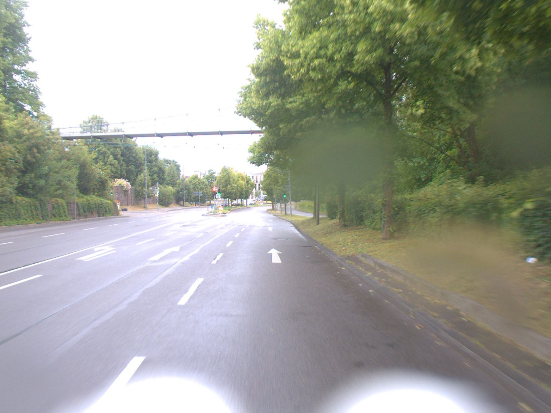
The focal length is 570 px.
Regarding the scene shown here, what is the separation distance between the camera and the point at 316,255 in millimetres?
17700

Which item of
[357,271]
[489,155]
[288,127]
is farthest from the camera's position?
[489,155]

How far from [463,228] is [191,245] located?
465 inches

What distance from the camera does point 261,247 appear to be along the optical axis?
21315 mm

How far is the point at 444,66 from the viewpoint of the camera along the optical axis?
1409 cm

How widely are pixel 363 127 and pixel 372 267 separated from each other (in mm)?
11646

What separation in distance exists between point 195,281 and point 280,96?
7986mm

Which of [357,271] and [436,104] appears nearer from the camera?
[357,271]

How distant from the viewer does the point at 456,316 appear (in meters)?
7.15

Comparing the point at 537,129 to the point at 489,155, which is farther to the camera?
the point at 489,155

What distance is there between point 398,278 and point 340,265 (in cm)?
422

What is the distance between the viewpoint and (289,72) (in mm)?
15098

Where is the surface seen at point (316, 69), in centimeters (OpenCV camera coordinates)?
(107, -339, 1477)

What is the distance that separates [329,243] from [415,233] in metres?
4.60

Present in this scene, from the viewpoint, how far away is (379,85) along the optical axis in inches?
662

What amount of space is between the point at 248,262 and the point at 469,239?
19.7ft

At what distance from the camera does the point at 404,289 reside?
9.59 m

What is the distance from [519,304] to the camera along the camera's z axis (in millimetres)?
6808

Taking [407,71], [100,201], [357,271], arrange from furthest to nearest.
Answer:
[100,201], [407,71], [357,271]

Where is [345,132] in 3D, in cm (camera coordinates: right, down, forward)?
(280, -282, 2284)

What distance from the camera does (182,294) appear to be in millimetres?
9761

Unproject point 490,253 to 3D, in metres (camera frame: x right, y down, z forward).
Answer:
(4.14, 0.87, 10.96)
